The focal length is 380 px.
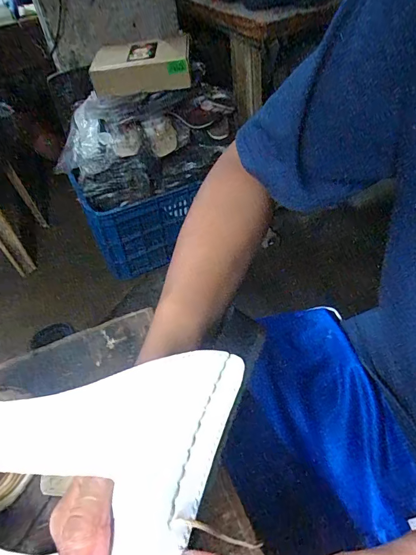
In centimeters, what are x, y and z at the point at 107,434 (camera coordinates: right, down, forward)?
(-5.0, 7.8, 18.9)

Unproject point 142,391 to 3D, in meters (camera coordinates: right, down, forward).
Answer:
(-0.035, 0.062, 0.208)

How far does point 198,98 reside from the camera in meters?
1.089

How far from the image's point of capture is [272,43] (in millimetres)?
916

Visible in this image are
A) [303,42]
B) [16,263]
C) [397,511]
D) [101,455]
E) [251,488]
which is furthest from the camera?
[16,263]

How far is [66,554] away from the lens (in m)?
0.158

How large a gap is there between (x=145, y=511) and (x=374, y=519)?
0.263 meters

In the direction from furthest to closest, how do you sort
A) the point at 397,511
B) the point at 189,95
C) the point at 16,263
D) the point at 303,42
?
1. the point at 16,263
2. the point at 189,95
3. the point at 303,42
4. the point at 397,511

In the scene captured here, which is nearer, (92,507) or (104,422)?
(92,507)

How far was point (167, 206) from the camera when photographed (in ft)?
4.054

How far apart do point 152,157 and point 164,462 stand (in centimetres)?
104.0

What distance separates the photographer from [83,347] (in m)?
0.354

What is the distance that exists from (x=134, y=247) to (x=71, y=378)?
99.1cm

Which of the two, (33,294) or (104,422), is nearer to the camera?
(104,422)

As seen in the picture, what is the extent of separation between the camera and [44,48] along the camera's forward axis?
1107 mm

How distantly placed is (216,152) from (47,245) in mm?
665

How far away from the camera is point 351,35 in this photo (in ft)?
0.851

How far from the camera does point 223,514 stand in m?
0.255

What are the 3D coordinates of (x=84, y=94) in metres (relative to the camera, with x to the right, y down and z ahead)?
(-0.374, -0.555, 1.163)

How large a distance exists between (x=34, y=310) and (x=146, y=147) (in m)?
0.755

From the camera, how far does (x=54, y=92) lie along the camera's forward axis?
1.146 metres

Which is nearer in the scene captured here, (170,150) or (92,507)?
(92,507)

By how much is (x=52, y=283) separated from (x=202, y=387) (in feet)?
4.302
